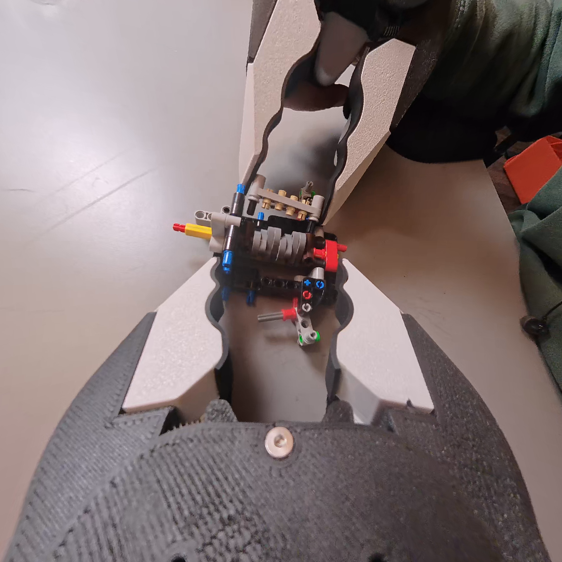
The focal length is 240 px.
Q: Of the two, the spot at 459,39 and the spot at 251,349, which one is farther back?
[a] the spot at 459,39 [b] the spot at 251,349
A: [a]
Q: Is the camera more than 8cm away from the spot at 345,256?
[a] No [b] Yes
A: [b]
Q: The spot at 274,224 is how far from the camera?
[a] 16cm [b] 48cm [c] 28cm [d] 85cm
A: [a]
Q: The spot at 274,275 is less than 22cm from camera, true?
[a] No [b] Yes
A: [b]
Q: Depth to the spot at 74,270, please.
[a] 14cm [b] 26cm
A: [a]
Q: From the camera, how far is the spot at 259,110?
[a] 13cm [b] 20cm [c] 8cm [d] 30cm
A: [a]
